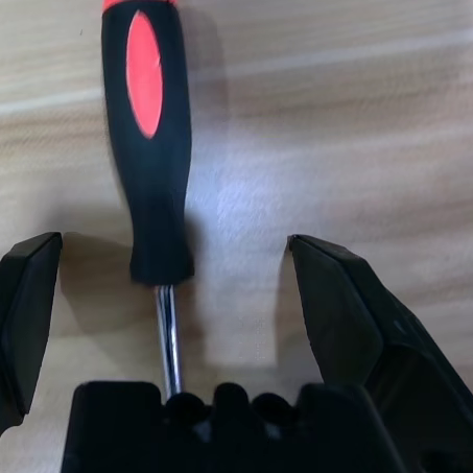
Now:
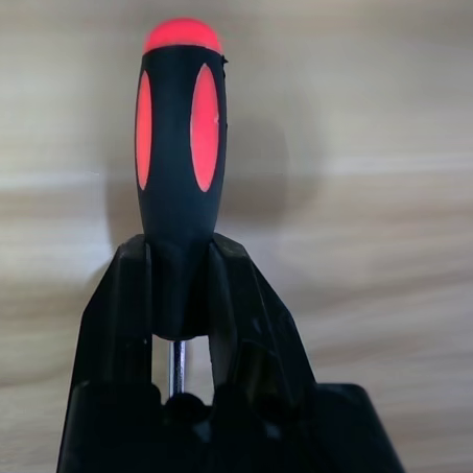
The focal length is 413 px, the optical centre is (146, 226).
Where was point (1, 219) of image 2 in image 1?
[56, 144]
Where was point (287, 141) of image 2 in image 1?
[419, 0]
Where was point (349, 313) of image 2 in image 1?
out of view
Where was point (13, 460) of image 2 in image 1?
hidden
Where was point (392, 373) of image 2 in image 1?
out of view
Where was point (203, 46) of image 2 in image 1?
moved
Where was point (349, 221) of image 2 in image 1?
out of view
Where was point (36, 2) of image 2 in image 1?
out of view
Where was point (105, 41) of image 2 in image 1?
out of view
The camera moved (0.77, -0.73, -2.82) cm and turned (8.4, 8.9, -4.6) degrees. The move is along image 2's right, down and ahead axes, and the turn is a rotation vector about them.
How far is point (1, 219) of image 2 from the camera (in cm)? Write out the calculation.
In image 1: (56, 144)
Lens distortion: small
Corrected for the turn = (56, 144) rotated by (-8.4, -8.9, 4.6) degrees = (-7, 194)
Disparity in y = 194 − 219 = -25 px
Pixels from centre = 194 − 226 = -32 px
Depth = (focal length × move down − pixels from centre × move ahead) ÷ disparity = (413 × (-0.73) − (-32) × (-2.82)) ÷ (-25) = (-301.49 − 90.24) ÷ (-25) = -391.73 ÷ (-25) = 15.7 cm
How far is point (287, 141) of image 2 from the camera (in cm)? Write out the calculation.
In image 1: (419, 0)
Lens distortion: too large to triangulate
Estimated depth ≈ 17.2 cm
